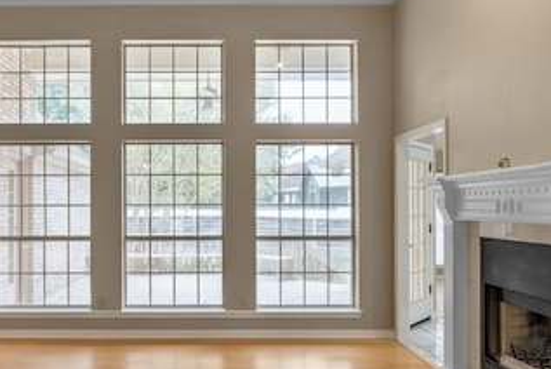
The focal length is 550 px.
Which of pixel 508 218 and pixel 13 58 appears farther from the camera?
pixel 13 58

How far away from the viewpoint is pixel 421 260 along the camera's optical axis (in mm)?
6140

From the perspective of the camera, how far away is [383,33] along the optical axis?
5861 millimetres

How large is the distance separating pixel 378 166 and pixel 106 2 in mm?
3253

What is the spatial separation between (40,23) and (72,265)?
8.32ft

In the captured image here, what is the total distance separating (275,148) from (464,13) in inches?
89.3

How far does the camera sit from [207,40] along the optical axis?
5.67 metres

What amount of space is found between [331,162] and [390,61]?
3.90 feet

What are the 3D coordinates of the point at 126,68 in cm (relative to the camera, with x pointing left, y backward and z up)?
(160, -565, 122)

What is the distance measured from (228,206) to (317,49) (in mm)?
1909

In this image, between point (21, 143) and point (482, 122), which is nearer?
point (482, 122)

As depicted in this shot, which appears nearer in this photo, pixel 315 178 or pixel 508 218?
pixel 508 218

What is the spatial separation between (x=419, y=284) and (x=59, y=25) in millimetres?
4734

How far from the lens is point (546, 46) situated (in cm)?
327

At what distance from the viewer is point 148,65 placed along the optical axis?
5.70m

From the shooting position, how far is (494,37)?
3812 mm

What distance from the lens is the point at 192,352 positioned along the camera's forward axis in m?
4.98

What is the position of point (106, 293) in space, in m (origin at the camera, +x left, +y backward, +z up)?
(1.76, -5.44, -1.13)

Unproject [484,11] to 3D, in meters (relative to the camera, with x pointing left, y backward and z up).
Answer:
(-1.39, -3.96, 1.17)

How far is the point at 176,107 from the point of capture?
5718mm

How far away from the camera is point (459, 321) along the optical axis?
419 cm
